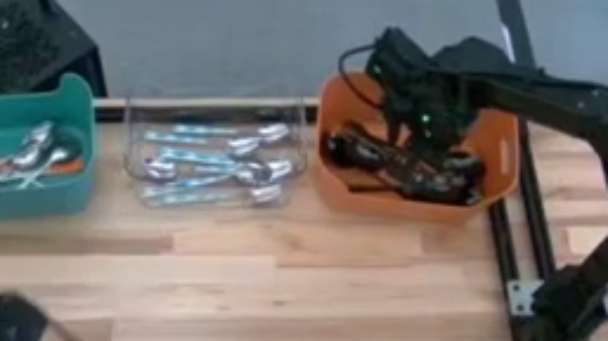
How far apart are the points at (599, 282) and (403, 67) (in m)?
0.33
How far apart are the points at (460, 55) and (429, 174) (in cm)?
20.3
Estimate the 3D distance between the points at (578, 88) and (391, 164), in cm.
29.1
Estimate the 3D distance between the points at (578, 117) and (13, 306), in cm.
60.7
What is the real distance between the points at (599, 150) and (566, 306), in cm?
25.1
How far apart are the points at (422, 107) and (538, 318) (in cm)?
29.9
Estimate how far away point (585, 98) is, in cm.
72.9
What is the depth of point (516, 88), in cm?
77.0
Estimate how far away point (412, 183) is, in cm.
99.0
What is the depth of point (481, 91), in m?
0.81
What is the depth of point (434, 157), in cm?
100.0
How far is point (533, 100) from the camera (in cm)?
75.8
